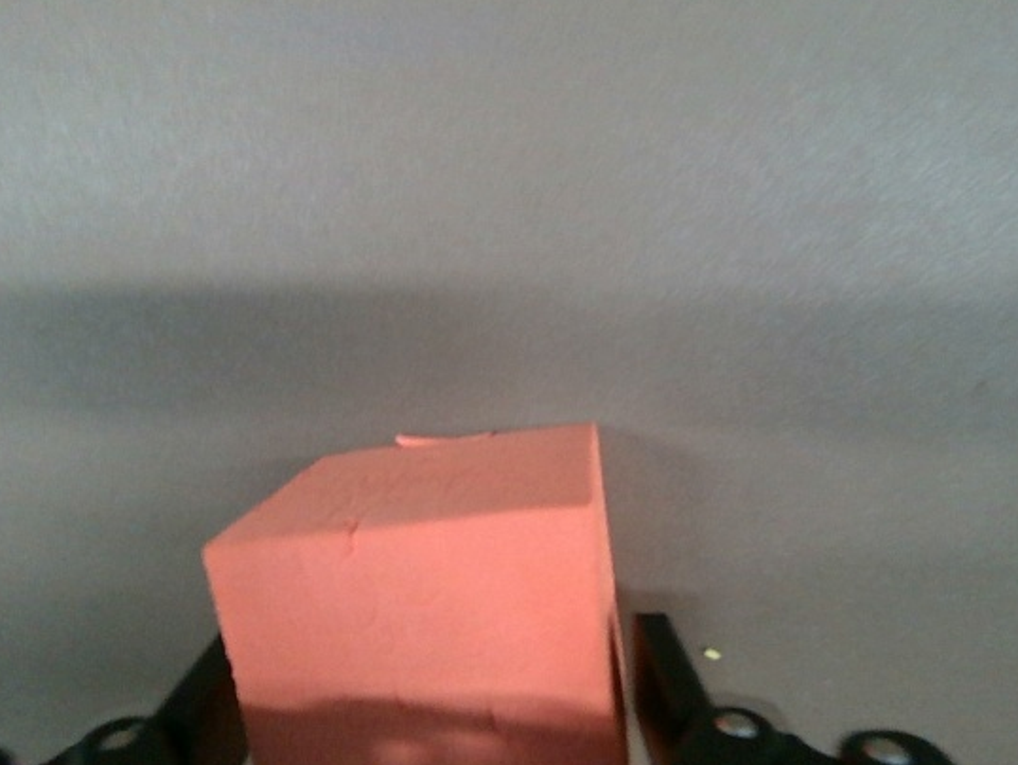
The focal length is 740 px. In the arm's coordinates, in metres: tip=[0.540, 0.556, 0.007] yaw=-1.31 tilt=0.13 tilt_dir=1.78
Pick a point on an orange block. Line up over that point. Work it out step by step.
Orange block: at (415, 599)
Where the gripper would land: (450, 637)
Gap right in the picture ≈ 0.004 m
Gap up in the picture ≈ 0.031 m
Picture right, in the arm's axes = (cos(yaw), sin(yaw)) = (cos(-1.31), sin(-1.31)) = (0.258, -0.966)
Picture up, in the arm's axes = (-sin(yaw), cos(yaw)) = (0.966, 0.258)
Move = gap right × picture right + gap up × picture up = 0.004 × (0.258, -0.966) + 0.031 × (0.966, 0.258) = (0.031, 0.004) m
Target = tip + move = (0.540, 0.556) + (0.031, 0.004) = (0.571, 0.560) m
Distance to move = √(0.031² + 0.004²) = 0.031 m
Lined up before the move (within 0.02 m)? 0.031 ≥ 0.02, so no
